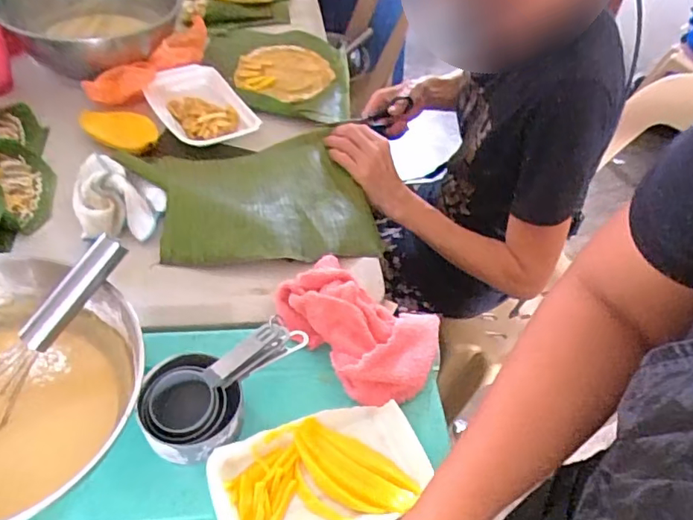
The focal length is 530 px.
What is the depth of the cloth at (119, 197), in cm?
61.2
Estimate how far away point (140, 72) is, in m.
0.753
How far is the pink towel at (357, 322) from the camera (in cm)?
54.2
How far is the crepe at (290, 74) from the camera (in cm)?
85.4
